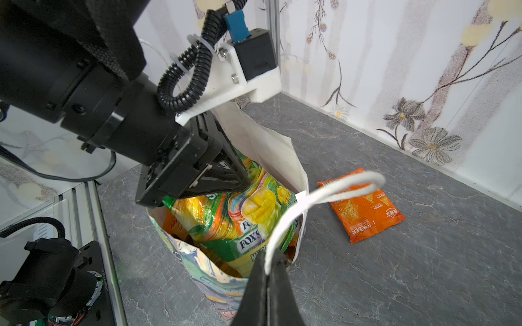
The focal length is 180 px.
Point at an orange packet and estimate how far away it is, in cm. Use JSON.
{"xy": [368, 213], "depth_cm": 40.1}
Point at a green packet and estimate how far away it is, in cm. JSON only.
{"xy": [231, 221], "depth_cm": 18.5}
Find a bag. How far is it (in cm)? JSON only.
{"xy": [225, 284], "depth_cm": 15.4}
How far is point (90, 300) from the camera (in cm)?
32.5
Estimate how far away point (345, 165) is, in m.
0.510
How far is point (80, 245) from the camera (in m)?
0.414
